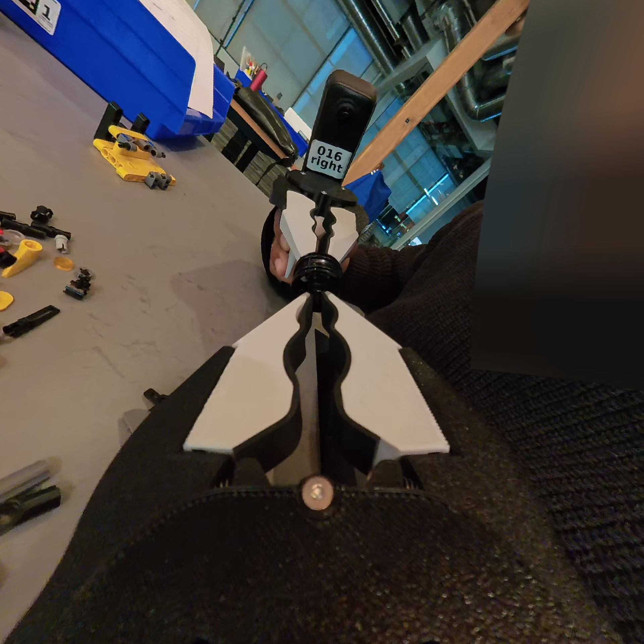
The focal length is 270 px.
Tell me the distance from the viewpoint to the dark knitted sleeve at (522,453). In cm, please.
14.8 cm

Tell me the distance from the viewpoint to the small black wheel at (316,270). In cm, please.
16.2 cm

Tell me the distance from the viewpoint to the blue bin at (115,62). In cm, please.
28.7 cm

